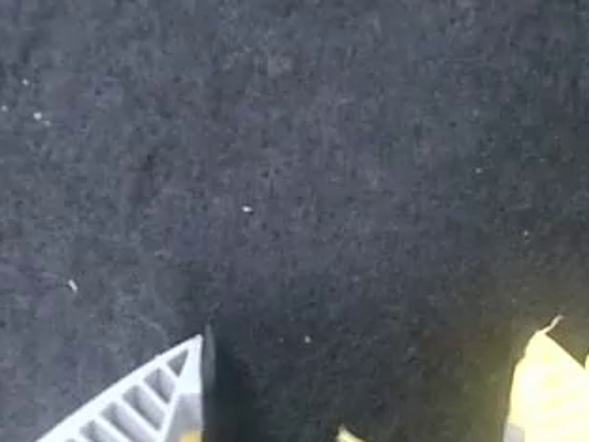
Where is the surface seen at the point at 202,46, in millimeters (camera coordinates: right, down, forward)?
(-13, -24, 119)

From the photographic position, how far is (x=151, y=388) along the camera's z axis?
111mm

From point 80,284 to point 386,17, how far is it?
5.6cm

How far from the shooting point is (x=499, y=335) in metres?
0.122

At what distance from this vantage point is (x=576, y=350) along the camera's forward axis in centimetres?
12.3

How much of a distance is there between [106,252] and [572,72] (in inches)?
2.75

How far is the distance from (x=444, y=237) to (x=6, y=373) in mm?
63

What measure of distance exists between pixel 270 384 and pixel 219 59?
0.046 m

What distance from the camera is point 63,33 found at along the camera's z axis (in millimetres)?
117

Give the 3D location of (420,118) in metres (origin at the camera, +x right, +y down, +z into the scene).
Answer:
(0.018, -0.014, 0.121)

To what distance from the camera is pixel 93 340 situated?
0.387 ft

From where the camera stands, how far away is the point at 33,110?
11.7 cm

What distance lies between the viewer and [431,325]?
121 millimetres

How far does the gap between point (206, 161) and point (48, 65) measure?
0.025 meters

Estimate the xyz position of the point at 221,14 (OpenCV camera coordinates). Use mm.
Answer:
(-10, -28, 119)

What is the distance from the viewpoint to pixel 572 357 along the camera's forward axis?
0.122 m

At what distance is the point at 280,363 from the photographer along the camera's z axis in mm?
120

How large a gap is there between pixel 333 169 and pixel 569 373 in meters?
0.041
